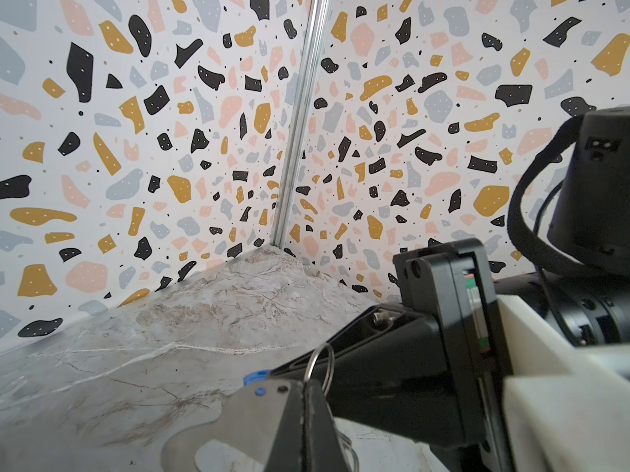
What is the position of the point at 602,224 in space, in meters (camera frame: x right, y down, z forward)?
(0.124, -0.005, 0.121)

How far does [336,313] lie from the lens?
0.592 m

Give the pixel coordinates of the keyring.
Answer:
[253, 421]

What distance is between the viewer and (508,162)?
55.1 cm

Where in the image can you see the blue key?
(257,375)

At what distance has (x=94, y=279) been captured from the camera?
0.422 meters

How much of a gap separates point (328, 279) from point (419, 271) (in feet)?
1.956

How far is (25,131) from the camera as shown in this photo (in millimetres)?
302

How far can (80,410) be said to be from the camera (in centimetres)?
29.7

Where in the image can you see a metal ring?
[321, 368]

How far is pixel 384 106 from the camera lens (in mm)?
641

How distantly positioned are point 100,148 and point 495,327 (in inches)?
19.36

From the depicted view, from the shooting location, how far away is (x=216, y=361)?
0.405 m

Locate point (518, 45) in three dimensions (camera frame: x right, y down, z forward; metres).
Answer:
(0.367, -0.321, 0.513)

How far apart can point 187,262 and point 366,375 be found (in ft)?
1.857

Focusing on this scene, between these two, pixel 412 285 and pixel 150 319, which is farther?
pixel 150 319

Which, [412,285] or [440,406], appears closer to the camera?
[440,406]

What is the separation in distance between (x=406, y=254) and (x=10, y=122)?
17.40 inches

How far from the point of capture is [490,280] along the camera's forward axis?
114mm

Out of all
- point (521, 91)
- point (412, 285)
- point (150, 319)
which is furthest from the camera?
point (521, 91)
